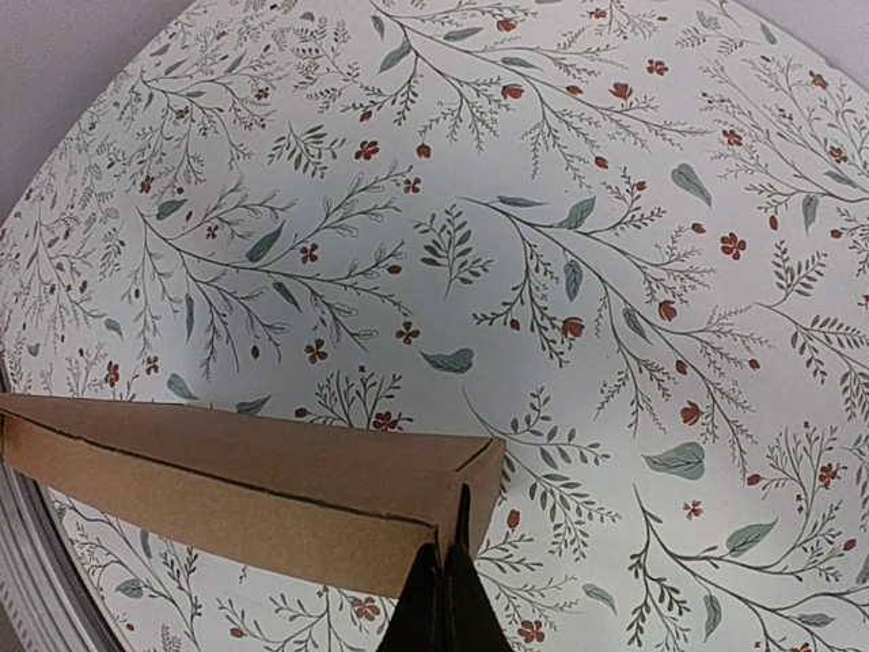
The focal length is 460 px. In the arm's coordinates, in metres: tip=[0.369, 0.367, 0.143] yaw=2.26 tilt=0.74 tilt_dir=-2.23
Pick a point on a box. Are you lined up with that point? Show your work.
Box: at (231, 474)
Going straight down, the gripper lands at: (492, 504)
Offset right in the picture ≈ -0.050 m
Offset up in the picture ≈ 0.019 m
Picture right, in the arm's axes = (cos(yaw), sin(yaw)) = (cos(2.26), sin(2.26)) = (-0.636, 0.772)
Picture up, in the arm's axes = (-sin(yaw), cos(yaw)) = (-0.772, -0.636)
Move = offset right * picture right + offset up * picture up = -0.050 * (-0.636, 0.772) + 0.019 * (-0.772, -0.636) = (0.017, -0.051) m
New position = tip + move = (0.369, 0.367) + (0.017, -0.051) = (0.386, 0.316) m
Length of the move = sqrt(0.017^2 + (-0.051)^2) = 0.054 m
Lined up (within 0.02 m)? 0.054 >= 0.02, so no
